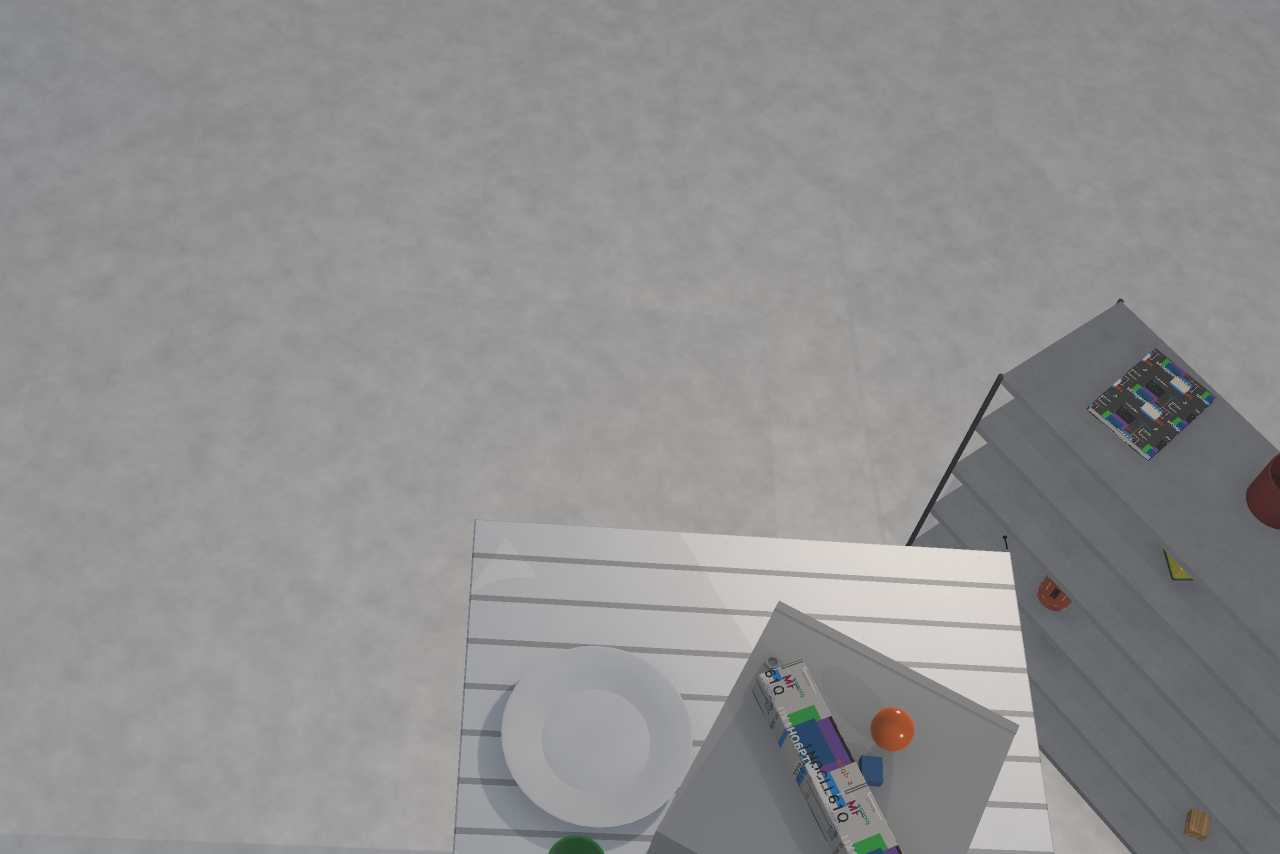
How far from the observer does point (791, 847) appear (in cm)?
138.1

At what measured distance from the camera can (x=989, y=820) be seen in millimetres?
1895

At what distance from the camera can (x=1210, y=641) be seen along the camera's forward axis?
7.807ft

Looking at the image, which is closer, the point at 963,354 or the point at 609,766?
the point at 609,766

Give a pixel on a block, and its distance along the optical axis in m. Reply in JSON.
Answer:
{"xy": [872, 770], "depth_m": 1.417}

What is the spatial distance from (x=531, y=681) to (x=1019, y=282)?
6.313ft

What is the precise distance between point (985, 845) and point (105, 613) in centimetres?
161.4

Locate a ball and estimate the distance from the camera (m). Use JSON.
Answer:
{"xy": [892, 729], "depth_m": 1.413}

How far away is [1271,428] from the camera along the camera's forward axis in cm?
331.4

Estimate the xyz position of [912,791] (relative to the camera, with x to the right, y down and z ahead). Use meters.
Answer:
(0.245, 0.327, 1.423)

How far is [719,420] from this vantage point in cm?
314.9

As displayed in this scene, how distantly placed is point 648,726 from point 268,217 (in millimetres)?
1777

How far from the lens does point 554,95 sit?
11.751 feet

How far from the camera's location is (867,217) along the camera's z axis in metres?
3.498

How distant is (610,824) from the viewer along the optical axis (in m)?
1.809

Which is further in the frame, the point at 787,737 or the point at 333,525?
the point at 333,525

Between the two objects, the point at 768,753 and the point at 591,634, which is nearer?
the point at 768,753

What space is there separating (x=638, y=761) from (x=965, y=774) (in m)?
0.535

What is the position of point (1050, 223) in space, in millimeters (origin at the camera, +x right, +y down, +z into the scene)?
(921, -456, 3557)
